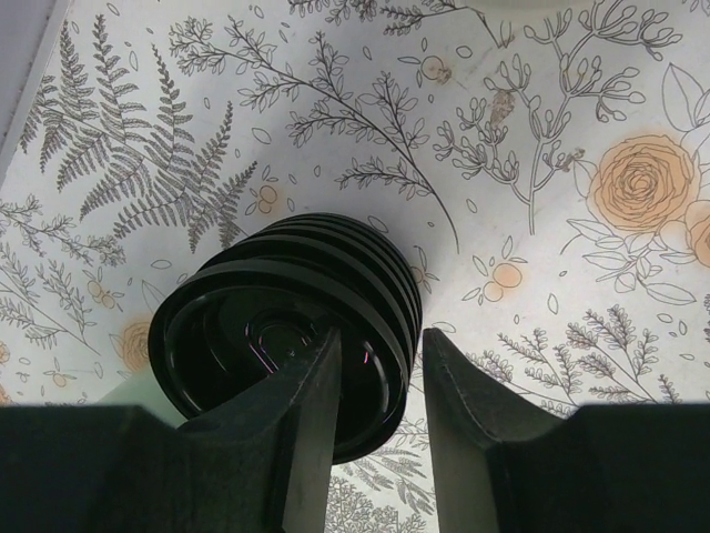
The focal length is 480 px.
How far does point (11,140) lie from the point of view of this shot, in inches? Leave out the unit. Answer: 12.7
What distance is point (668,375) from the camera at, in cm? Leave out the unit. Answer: 20.3
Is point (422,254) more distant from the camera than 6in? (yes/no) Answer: yes
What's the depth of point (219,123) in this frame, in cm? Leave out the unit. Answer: 22.6
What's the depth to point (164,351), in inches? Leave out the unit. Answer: 6.4
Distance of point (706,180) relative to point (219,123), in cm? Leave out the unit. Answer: 20.8
